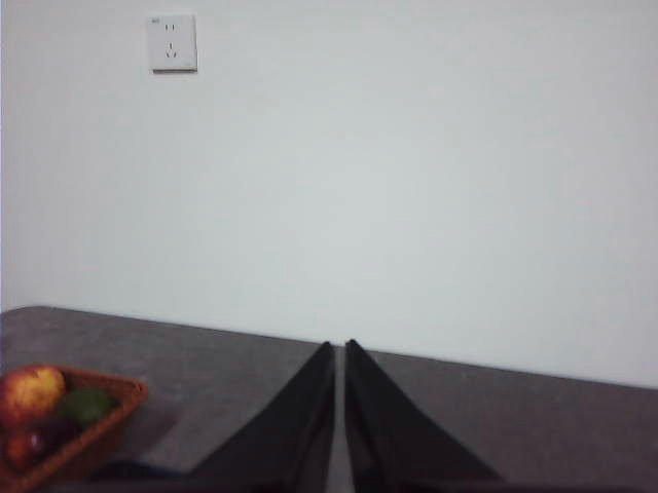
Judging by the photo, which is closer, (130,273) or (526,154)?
(526,154)

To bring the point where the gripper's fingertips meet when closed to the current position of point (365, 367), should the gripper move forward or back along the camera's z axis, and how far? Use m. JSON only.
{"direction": "back", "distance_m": 0.019}

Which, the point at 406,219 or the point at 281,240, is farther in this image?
the point at 281,240

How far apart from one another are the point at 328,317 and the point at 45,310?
22.93 inches

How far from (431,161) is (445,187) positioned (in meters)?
0.046

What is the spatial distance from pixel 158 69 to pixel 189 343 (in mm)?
471

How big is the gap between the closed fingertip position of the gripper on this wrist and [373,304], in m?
0.670

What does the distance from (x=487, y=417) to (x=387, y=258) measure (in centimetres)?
27.9

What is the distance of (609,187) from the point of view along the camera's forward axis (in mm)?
668

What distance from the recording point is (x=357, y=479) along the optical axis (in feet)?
0.324

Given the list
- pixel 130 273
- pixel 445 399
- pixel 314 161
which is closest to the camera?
pixel 445 399

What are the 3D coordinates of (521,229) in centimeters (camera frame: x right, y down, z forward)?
(28.0, -2.4, 70.6)

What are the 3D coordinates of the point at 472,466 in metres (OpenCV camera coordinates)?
(0.020, 0.033, 0.069)

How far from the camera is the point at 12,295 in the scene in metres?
0.961

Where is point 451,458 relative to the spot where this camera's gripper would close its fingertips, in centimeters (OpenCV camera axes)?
(1.7, 0.3, -5.2)

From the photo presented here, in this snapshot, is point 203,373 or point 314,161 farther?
point 314,161

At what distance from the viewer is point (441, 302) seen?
0.758 m

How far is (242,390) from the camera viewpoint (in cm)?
66.7

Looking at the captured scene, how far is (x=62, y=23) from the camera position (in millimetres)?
813

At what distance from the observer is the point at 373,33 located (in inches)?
27.60

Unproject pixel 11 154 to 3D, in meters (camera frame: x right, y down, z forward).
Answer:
(-0.622, -0.173, 0.888)

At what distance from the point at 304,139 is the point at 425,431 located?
712 mm

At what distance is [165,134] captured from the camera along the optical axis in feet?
2.667

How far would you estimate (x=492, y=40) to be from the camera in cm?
66.5

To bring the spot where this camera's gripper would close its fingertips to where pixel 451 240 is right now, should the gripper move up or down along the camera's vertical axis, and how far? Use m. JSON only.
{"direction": "up", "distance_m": 0.036}

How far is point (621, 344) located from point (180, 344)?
0.710m

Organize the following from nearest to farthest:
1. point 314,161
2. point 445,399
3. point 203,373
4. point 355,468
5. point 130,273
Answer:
1. point 355,468
2. point 445,399
3. point 203,373
4. point 314,161
5. point 130,273
